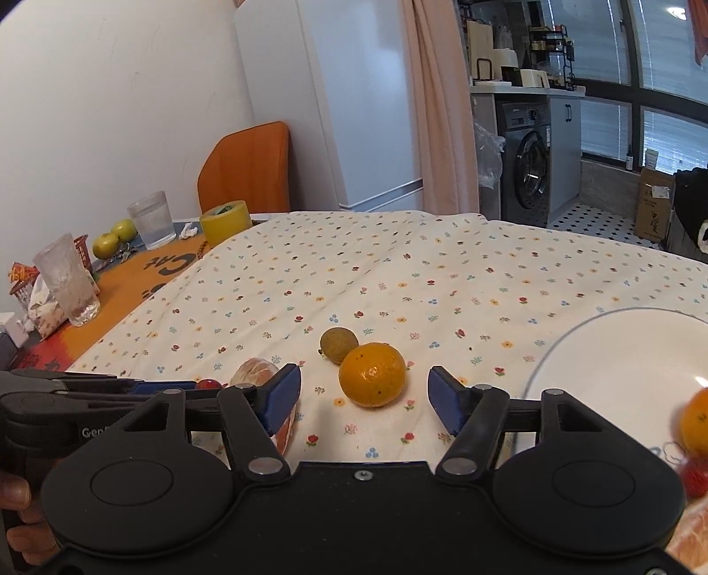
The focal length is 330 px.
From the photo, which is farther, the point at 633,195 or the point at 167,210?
the point at 633,195

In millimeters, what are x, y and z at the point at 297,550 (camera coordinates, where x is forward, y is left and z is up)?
(36, 10, -37)

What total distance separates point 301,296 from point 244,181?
927 millimetres

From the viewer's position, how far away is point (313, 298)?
0.309 m

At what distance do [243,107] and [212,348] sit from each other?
1222 mm

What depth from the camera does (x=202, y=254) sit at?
1.563 ft

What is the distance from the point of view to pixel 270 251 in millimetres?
416

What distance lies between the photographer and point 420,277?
311mm

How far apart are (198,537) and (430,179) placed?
1188 millimetres

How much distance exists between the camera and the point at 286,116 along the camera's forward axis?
964 mm

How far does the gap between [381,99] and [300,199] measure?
450 mm

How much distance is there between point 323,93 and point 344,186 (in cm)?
28.5

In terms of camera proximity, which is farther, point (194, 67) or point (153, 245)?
point (194, 67)

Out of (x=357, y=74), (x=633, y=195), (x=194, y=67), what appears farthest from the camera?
(x=633, y=195)

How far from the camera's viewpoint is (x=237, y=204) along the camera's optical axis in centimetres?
48.8

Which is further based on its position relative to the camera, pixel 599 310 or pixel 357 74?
pixel 357 74

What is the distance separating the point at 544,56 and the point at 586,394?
2.803 metres

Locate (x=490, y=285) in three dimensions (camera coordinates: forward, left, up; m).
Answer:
(0.277, -0.111, 0.006)

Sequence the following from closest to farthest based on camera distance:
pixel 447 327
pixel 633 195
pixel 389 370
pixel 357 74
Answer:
pixel 389 370
pixel 447 327
pixel 357 74
pixel 633 195

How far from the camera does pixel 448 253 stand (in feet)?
1.132

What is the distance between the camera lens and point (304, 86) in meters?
0.829

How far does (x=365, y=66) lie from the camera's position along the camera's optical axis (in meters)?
0.821

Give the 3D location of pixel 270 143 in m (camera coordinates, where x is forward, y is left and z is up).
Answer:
(0.973, 0.308, 0.487)
